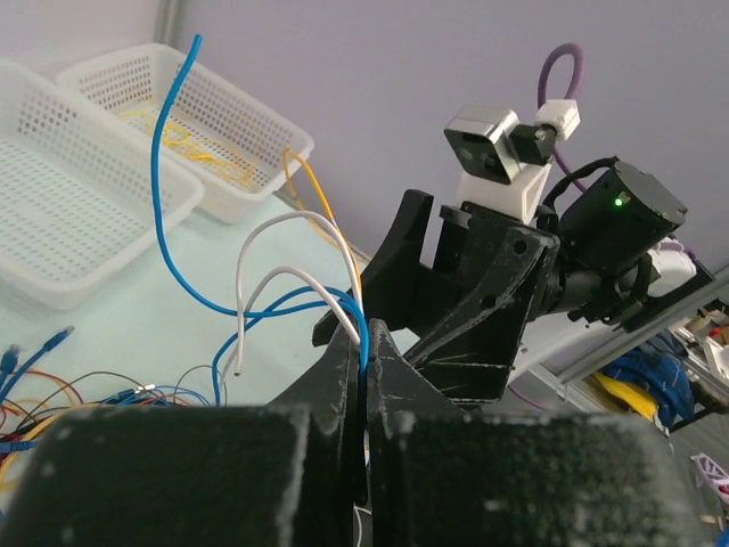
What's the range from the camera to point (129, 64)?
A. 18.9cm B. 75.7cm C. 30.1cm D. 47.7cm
B
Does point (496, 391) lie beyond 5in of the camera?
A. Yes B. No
A
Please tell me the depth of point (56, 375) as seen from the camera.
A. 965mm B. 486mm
B
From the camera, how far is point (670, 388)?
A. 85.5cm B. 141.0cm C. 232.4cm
A
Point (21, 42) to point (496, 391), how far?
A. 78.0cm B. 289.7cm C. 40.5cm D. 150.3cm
A
